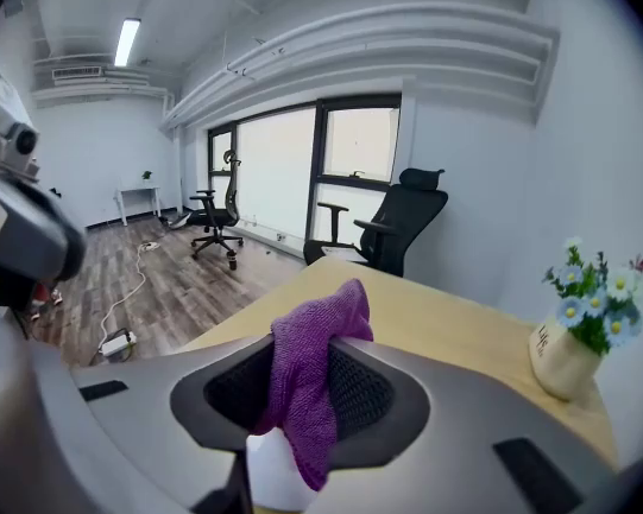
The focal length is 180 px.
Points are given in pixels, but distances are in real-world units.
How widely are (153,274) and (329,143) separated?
235.6 centimetres

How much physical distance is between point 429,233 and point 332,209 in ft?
2.677

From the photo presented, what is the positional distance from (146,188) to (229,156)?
8.922 ft

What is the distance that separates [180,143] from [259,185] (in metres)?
2.482

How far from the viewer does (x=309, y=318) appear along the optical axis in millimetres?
101

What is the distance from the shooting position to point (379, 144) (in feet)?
5.236

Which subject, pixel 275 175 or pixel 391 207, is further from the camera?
pixel 275 175

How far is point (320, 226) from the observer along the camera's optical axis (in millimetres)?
2225

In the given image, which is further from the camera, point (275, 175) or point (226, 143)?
point (226, 143)

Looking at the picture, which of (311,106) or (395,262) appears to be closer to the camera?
(395,262)

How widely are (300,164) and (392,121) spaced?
45.71 inches

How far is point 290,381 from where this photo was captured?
0.082 meters

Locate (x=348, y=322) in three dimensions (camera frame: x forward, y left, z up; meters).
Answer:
(0.114, -0.018, -0.042)

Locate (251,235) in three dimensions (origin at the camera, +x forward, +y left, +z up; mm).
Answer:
(2451, 1005, 307)

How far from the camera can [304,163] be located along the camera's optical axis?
2.032 m

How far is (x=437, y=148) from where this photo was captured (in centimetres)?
113.5

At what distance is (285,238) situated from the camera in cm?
234.6

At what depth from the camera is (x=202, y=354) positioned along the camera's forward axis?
62 mm

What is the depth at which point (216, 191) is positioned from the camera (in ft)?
10.426

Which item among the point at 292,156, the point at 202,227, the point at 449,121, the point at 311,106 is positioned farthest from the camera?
the point at 202,227

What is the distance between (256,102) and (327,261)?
2537mm

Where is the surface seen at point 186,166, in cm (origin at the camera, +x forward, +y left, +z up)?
(303.8, 292.9, 198.2)

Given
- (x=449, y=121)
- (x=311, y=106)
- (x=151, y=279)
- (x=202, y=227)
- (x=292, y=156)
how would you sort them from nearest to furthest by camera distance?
1. (x=449, y=121)
2. (x=151, y=279)
3. (x=311, y=106)
4. (x=292, y=156)
5. (x=202, y=227)
